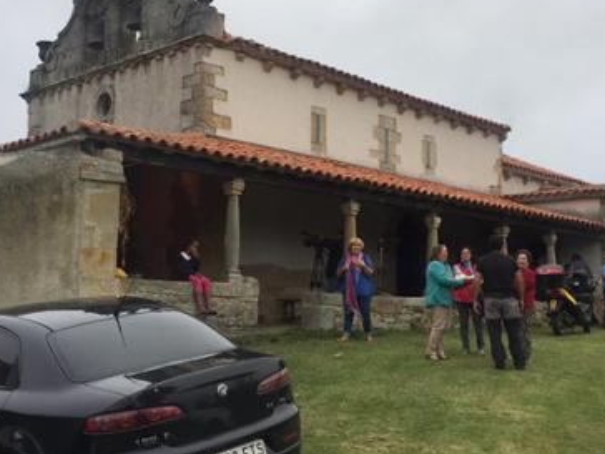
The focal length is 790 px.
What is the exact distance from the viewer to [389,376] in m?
9.49

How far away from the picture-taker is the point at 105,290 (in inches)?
407

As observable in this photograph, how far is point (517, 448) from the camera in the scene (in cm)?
676

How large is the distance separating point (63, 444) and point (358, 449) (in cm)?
295

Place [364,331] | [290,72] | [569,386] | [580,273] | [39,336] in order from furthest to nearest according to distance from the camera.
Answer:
1. [290,72]
2. [580,273]
3. [364,331]
4. [569,386]
5. [39,336]

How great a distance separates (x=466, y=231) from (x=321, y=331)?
914 cm

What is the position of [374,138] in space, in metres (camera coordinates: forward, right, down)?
(20.31, 1.87, -2.27)

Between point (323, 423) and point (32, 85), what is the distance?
16.6 meters

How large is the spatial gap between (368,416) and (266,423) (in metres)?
2.94

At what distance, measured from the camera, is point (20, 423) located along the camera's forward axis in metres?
4.71

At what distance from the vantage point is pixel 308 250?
58.3 ft

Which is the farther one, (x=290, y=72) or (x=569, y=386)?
(x=290, y=72)

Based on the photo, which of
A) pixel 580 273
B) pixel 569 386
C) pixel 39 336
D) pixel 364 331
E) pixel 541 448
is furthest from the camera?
pixel 580 273

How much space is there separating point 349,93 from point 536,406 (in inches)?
503

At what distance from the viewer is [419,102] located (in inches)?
843

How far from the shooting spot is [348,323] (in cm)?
1272

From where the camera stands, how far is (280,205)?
1722 cm

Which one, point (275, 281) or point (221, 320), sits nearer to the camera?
point (221, 320)

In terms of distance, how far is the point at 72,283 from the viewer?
33.0 feet

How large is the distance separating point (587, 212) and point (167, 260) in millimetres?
12894

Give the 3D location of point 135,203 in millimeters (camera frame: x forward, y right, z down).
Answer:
(15244, -3198, -449)

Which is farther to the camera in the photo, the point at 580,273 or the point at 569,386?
the point at 580,273

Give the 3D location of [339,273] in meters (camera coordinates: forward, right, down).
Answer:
(12.54, 0.60, 0.74)
